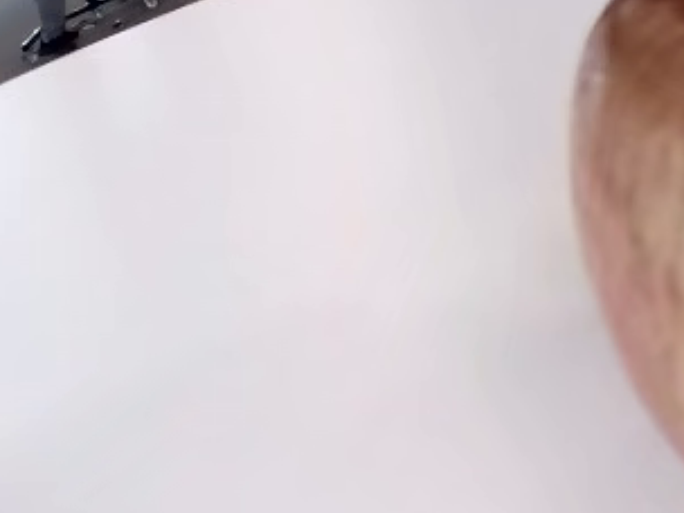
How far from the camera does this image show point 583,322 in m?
0.167

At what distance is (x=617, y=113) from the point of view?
87 millimetres

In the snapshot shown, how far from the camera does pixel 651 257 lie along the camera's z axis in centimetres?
8.3

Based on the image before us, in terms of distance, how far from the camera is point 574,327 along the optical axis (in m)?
0.167
